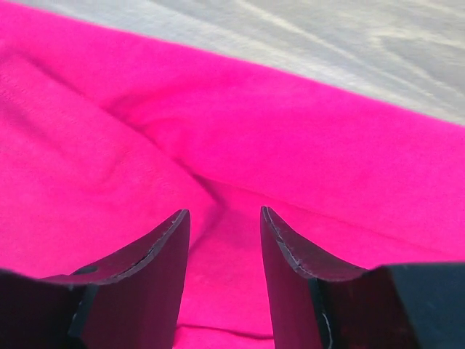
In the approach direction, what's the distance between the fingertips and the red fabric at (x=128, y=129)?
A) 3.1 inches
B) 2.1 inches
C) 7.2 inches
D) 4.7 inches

B

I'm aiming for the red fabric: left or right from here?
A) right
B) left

B

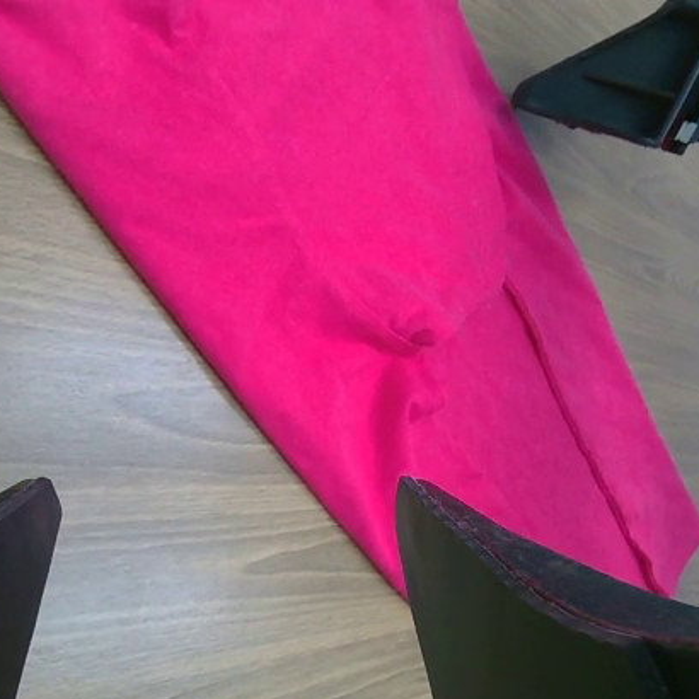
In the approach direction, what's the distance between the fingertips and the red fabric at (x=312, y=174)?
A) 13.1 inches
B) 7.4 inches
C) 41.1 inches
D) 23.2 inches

B

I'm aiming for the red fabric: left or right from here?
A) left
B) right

B

